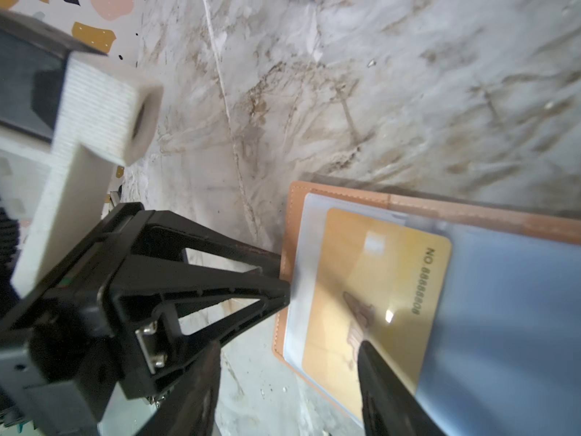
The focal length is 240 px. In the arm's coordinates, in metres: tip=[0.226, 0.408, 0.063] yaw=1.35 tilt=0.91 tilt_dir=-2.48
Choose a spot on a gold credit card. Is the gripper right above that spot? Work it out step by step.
Gold credit card: at (382, 264)
Going straight down, the gripper lands at: (341, 331)
Gap right in the picture ≈ 0.022 m
Gap up in the picture ≈ 0.032 m
Picture right, in the arm's axes = (cos(yaw), sin(yaw)) = (cos(1.35), sin(1.35)) = (0.219, 0.976)
Picture up, in the arm's axes = (-sin(yaw), cos(yaw)) = (-0.976, 0.219)
Move = gap right × picture right + gap up × picture up = 0.022 × (0.219, 0.976) + 0.032 × (-0.976, 0.219) = (-0.026, 0.028) m
Goal = tip + move = (0.226, 0.408) + (-0.026, 0.028) = (0.200, 0.436) m
Length of the move = √((-0.026)² + 0.028²) = 0.038 m
Lined up (within 0.02 m)? 0.038 ≥ 0.02, so no
